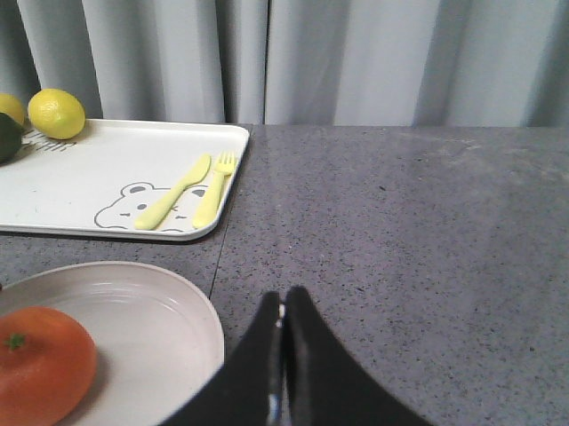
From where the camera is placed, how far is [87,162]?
1.798ft

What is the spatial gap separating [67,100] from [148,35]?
6.06 inches

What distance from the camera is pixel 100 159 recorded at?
1.822 feet

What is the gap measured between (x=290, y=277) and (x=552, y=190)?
1.120 ft

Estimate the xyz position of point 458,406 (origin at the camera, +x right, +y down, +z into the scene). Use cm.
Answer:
(11.0, 12.8, 27.6)

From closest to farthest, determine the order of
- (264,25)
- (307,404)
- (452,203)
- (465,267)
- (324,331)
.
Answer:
(307,404), (324,331), (465,267), (452,203), (264,25)

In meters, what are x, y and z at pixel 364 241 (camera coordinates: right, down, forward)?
(0.079, 0.038, 0.421)

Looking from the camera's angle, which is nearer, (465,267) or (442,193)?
(465,267)

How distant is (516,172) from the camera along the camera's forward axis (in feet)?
1.788

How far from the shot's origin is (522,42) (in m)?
0.613

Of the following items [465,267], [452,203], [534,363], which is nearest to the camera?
[534,363]

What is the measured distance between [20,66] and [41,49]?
5.7 cm

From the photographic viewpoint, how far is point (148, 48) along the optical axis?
65.2cm

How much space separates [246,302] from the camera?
0.352 meters

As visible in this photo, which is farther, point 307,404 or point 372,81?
point 372,81

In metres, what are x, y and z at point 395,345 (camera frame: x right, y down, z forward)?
(0.081, 0.103, 0.316)

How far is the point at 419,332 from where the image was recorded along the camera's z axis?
32.7 cm

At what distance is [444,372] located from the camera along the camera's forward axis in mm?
298

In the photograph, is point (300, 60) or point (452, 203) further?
point (300, 60)

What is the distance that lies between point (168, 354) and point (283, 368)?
0.244 m

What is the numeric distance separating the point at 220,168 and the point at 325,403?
47.3 centimetres

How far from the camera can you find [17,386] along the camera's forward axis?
9.13 inches
